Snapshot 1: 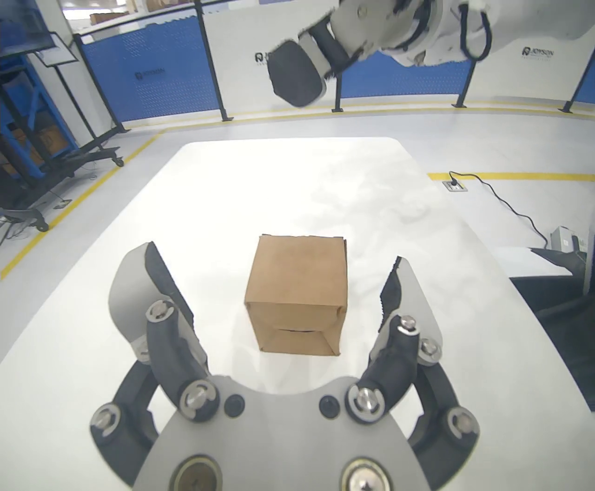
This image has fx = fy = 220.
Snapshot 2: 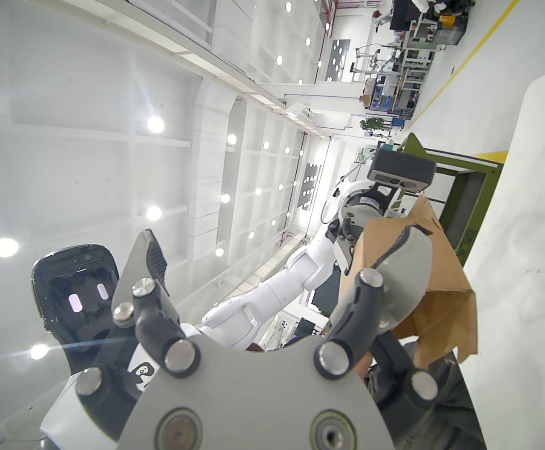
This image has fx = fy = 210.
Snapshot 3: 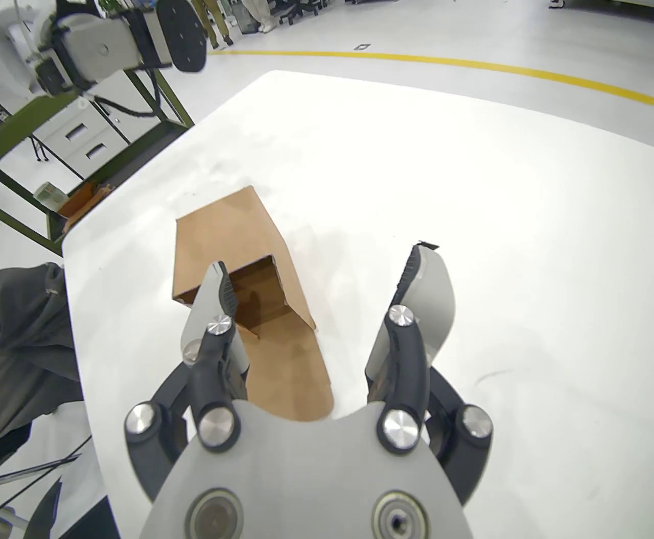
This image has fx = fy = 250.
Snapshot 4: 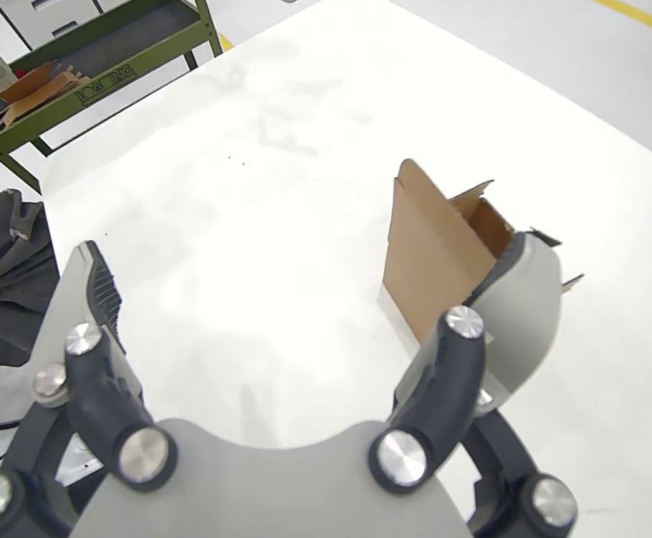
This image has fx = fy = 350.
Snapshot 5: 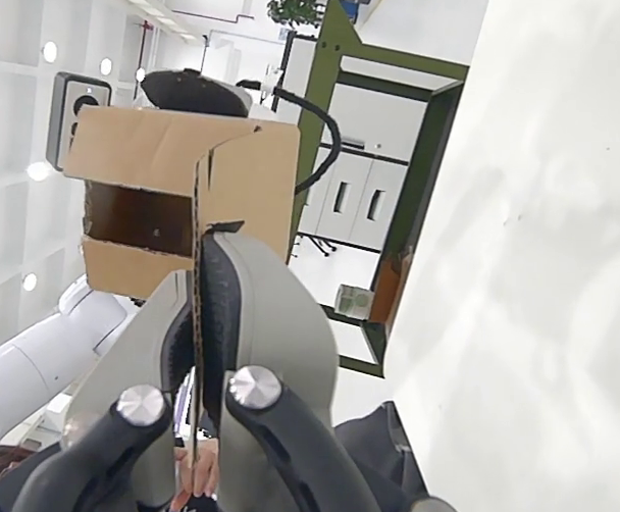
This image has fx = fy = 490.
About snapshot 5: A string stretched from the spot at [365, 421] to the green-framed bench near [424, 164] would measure 2.7 feet.
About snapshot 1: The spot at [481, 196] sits 4.4 feet from the camera.
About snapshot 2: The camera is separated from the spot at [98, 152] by 11.6 feet.
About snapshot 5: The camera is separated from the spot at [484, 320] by 1.4 feet.
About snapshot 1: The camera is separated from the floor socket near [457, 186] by 4.7 feet.
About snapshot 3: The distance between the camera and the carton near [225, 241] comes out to 0.6 feet.
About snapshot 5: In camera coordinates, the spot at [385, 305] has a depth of 4.0 feet.
